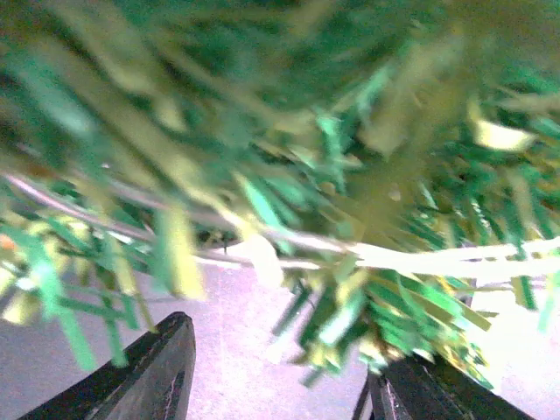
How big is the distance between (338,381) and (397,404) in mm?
217

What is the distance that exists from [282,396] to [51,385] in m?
0.145

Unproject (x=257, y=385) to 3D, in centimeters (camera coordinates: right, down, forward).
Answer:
(-1.7, 12.1, 23.9)

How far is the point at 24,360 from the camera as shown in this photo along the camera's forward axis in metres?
0.179

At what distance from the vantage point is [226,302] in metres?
0.239

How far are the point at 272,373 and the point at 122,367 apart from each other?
20.6 cm

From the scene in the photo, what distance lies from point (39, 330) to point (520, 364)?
0.472m

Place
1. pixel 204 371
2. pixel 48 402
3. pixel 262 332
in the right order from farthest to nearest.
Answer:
1. pixel 262 332
2. pixel 204 371
3. pixel 48 402

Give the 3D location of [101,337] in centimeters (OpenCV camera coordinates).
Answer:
(-10.5, 7.2, 19.8)

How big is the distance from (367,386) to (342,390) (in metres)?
0.026

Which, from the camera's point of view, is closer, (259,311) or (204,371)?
(204,371)

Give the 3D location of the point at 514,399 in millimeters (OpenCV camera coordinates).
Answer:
(258, 207, 376)

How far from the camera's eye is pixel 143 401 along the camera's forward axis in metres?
0.063

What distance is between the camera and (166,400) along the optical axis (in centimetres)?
7.9

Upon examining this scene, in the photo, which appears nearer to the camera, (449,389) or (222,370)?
(449,389)

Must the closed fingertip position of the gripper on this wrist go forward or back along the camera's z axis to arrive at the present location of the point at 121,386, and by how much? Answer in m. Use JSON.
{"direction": "back", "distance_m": 0.040}

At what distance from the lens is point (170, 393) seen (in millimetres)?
80

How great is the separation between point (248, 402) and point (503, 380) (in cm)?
30.2

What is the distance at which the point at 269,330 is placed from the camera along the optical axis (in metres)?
0.251

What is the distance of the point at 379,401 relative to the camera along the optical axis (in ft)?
0.276

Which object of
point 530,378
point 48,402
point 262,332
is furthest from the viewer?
point 530,378

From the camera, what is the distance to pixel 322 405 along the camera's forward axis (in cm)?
26.1

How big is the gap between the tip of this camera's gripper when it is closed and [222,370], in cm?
15.7

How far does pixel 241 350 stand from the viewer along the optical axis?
0.238 m

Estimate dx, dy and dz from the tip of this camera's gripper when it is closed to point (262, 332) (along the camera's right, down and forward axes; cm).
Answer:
(-1.5, 5.3, 15.2)

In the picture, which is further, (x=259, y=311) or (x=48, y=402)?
(x=259, y=311)

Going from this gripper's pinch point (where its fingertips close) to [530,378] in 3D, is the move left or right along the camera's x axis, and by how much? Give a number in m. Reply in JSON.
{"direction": "right", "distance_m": 0.293}
